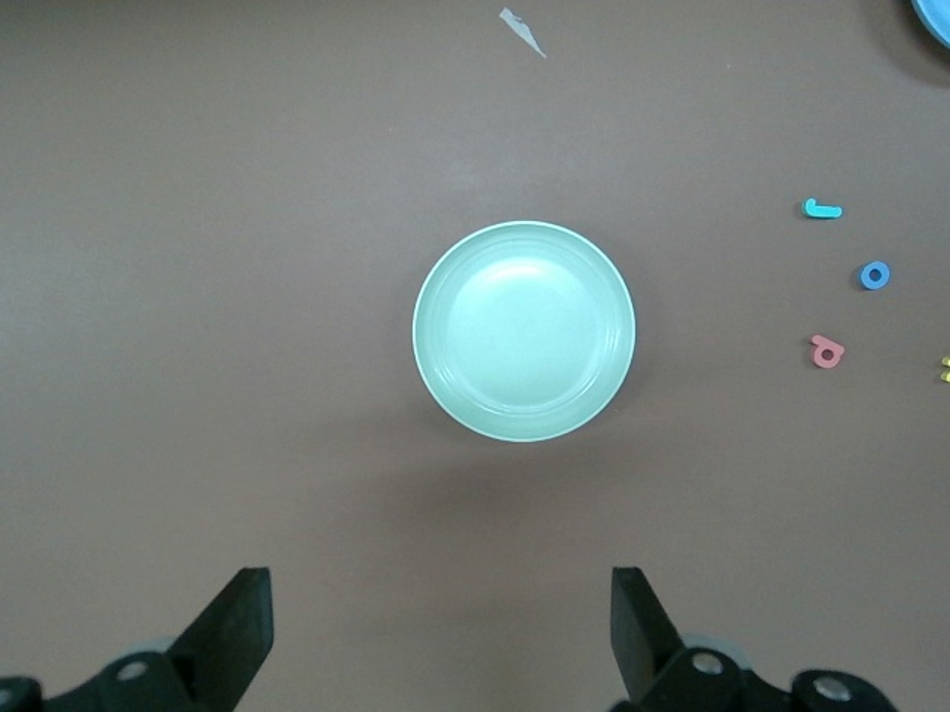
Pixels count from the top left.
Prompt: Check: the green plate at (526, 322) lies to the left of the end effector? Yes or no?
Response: No.

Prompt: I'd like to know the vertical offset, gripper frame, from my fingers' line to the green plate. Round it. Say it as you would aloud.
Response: Up seven centimetres.

